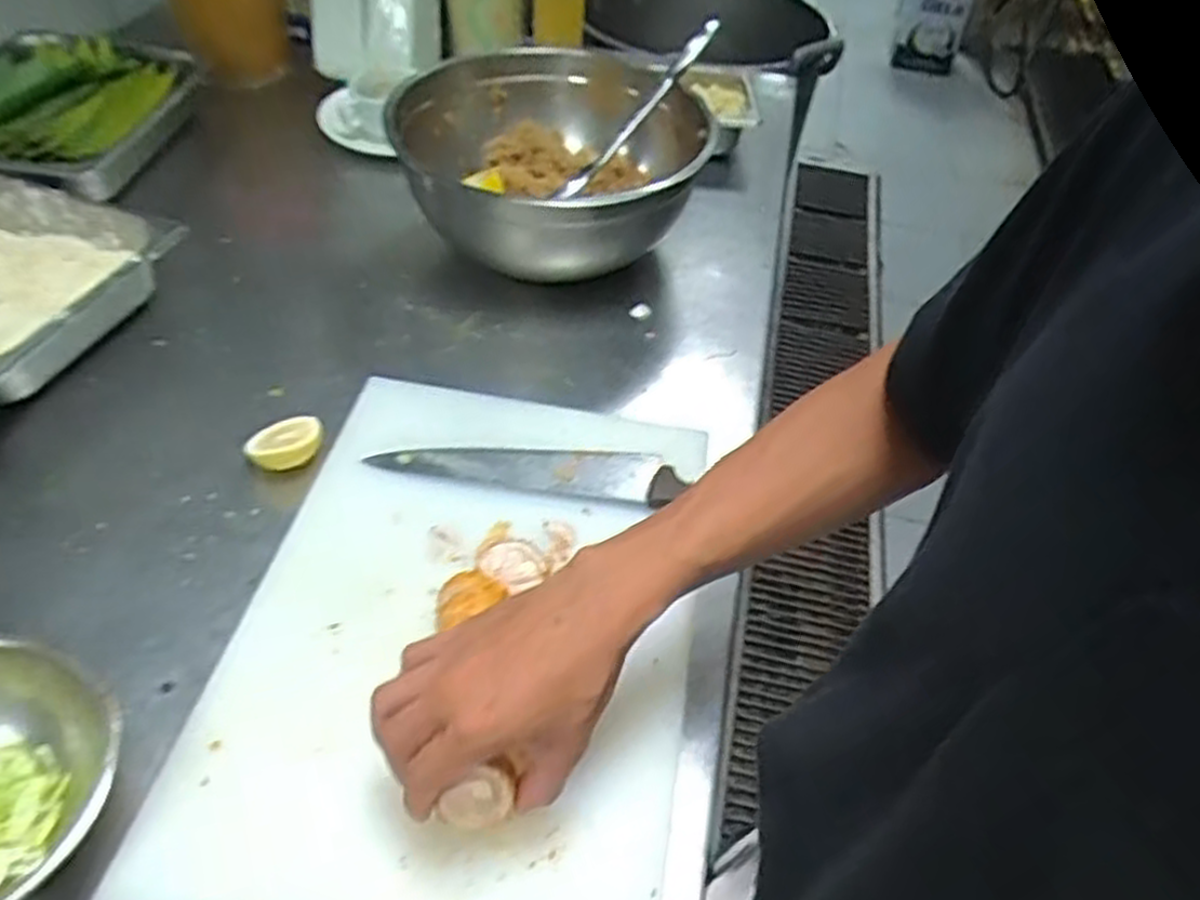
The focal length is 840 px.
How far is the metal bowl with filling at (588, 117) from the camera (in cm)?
89.8
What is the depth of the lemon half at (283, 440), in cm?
69.8
